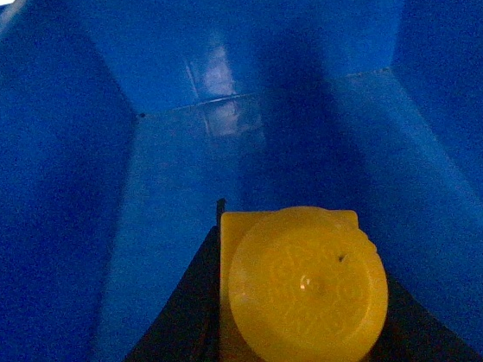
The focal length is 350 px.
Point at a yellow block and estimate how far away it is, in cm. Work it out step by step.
Position in the image: (306, 279)
Endpoints: (221, 284), (387, 283)
Span in the image = sqrt((387 - 221)^2 + (284 - 283)^2) = 166 px
Actual span: about 3.2 cm
Depth = focal length * actual span / span in the image = 350 * 3.2 / 166 = 6.7 cm
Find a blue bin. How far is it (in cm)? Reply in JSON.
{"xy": [221, 77], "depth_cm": 39.7}
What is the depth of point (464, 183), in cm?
29.4
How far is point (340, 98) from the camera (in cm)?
38.3
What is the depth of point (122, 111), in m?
0.396
